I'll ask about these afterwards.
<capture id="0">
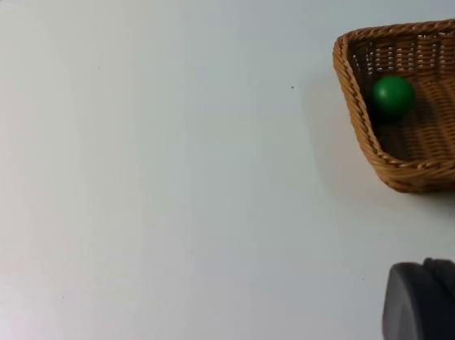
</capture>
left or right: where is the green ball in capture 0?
right
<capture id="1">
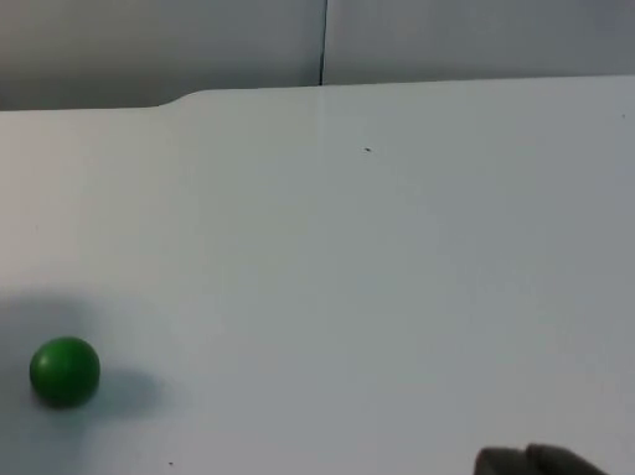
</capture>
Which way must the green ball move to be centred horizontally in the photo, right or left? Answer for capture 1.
right
